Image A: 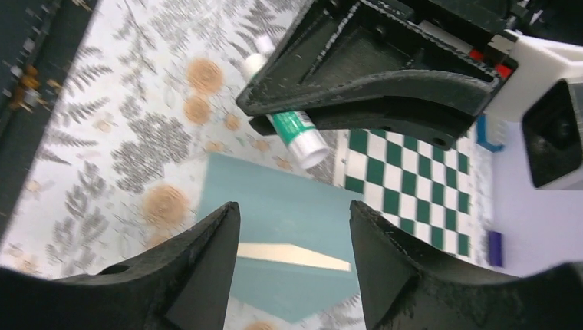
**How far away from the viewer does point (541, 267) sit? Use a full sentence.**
From the viewpoint of this photo, point (541, 267) is 551 millimeters away.

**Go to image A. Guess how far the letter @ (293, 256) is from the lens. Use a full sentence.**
The distance from the camera to the letter @ (293, 256) is 382 millimeters.

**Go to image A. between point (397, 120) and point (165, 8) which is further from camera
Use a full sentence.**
In terms of distance to the camera, between point (397, 120) and point (165, 8) the larger belongs to point (165, 8).

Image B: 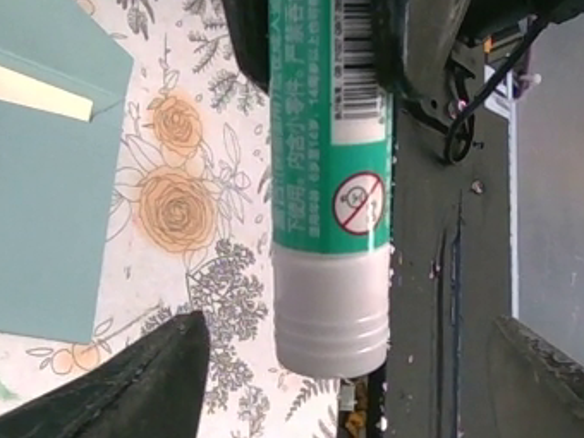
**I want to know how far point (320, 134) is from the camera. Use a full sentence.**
The scene depth at point (320, 134) is 106 millimeters.

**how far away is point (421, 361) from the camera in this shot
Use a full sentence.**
The photo places point (421, 361) at a depth of 426 millimeters.

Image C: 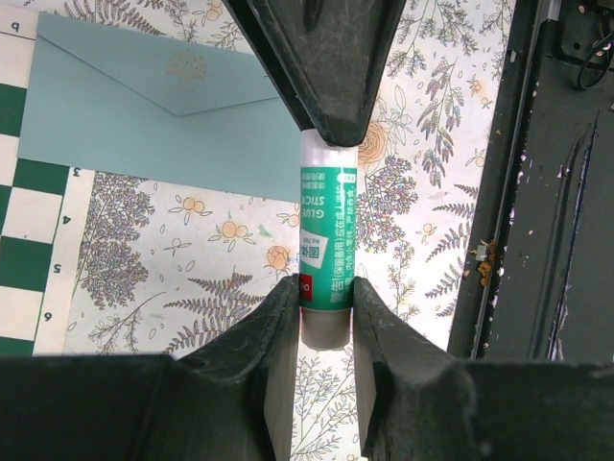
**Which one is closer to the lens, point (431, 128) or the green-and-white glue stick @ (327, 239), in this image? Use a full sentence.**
Out of point (431, 128) and the green-and-white glue stick @ (327, 239), closest to the camera is the green-and-white glue stick @ (327, 239).

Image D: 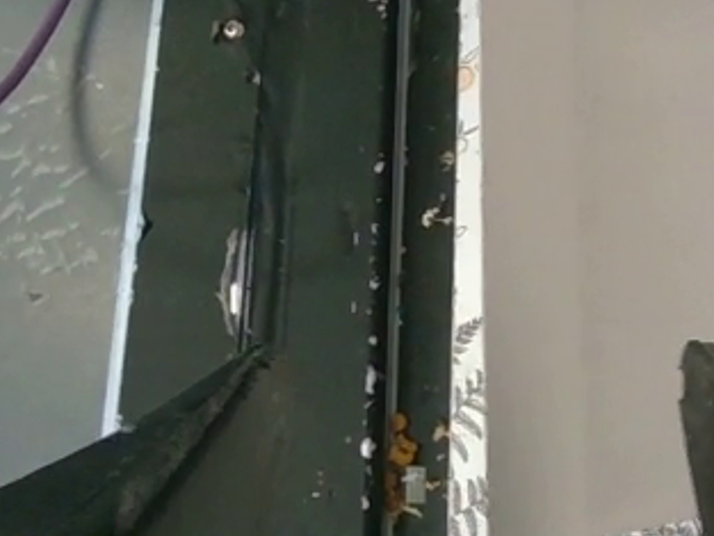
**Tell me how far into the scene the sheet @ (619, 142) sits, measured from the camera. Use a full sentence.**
The sheet @ (619, 142) has a depth from the camera of 201 millimeters.

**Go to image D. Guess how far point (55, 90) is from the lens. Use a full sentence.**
The depth of point (55, 90) is 509 millimeters.

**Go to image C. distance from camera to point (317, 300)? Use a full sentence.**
The distance between the lens and point (317, 300) is 136 millimeters.

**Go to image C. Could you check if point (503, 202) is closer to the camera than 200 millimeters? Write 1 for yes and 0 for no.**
0

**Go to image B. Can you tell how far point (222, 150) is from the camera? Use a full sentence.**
Point (222, 150) lies at roughly 368 millimeters from the camera.

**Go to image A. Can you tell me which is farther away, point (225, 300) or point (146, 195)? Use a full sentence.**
Between point (225, 300) and point (146, 195), the greater distance from the camera belongs to point (146, 195).

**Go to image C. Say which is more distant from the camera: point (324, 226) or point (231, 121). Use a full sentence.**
Between point (324, 226) and point (231, 121), the greater distance from the camera belongs to point (231, 121).

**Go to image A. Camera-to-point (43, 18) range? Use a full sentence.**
The camera sees point (43, 18) at a depth of 291 millimeters.

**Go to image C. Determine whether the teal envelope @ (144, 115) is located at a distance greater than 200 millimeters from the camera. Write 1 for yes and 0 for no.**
1

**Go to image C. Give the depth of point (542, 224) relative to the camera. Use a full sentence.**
From where the picture was taken, point (542, 224) is about 344 millimeters away.

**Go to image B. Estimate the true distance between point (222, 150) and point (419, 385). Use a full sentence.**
The 3D distance between point (222, 150) and point (419, 385) comes to 178 millimeters.

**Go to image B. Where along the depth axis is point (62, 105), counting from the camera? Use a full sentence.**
Point (62, 105) lies at roughly 318 millimeters from the camera.

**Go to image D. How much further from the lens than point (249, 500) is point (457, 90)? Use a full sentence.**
Taking point (249, 500) as the reference, point (457, 90) is farther away by 269 millimeters.

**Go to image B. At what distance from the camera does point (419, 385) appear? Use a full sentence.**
The camera is separated from point (419, 385) by 422 millimeters.

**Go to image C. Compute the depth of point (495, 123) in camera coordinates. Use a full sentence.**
The z-distance from the camera to point (495, 123) is 347 millimeters.

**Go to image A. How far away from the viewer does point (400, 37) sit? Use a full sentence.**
The depth of point (400, 37) is 160 millimeters.

